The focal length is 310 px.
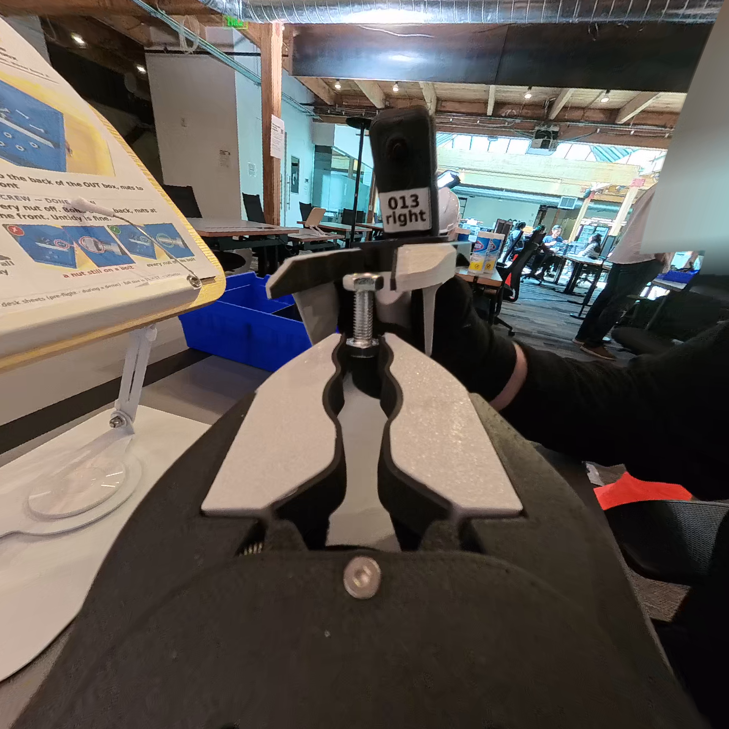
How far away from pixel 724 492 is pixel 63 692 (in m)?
0.445

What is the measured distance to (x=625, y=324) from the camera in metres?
3.098

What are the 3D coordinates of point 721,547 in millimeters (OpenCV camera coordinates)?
(283, 145, 243)

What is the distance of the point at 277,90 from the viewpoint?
3.714 metres

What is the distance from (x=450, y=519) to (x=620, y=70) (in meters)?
4.667

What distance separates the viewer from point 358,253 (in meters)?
0.191

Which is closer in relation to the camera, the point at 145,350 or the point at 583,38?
the point at 145,350

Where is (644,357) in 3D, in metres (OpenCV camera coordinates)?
(0.298, -0.007, 0.325)

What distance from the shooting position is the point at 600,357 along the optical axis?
3.120m

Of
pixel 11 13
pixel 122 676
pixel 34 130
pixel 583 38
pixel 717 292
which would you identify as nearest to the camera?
pixel 122 676

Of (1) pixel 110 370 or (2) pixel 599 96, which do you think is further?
(2) pixel 599 96

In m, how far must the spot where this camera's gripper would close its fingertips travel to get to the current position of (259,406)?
0.066

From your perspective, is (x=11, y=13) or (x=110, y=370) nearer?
(x=110, y=370)

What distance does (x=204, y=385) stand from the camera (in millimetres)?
434

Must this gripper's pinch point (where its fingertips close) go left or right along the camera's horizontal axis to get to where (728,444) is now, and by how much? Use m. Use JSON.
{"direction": "right", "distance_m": 0.307}

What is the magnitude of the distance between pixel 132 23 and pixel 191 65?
808 mm

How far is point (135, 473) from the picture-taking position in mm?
283

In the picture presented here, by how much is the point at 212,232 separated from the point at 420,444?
237.1 centimetres

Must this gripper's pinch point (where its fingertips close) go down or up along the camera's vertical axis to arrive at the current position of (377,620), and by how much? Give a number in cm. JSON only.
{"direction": "down", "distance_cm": 4.8}

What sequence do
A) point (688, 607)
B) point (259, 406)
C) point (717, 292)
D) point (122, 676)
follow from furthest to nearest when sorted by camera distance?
point (717, 292) → point (688, 607) → point (259, 406) → point (122, 676)

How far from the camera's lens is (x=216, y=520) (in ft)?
0.199

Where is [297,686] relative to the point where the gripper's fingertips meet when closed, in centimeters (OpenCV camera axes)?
(-0.8, 5.1, -10.4)

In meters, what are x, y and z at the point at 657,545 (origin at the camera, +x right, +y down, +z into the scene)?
(0.284, 0.175, 0.296)

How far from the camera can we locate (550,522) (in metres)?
0.060

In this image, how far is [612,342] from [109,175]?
463.0 cm

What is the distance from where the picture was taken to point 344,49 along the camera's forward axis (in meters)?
3.550

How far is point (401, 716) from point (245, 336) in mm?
477
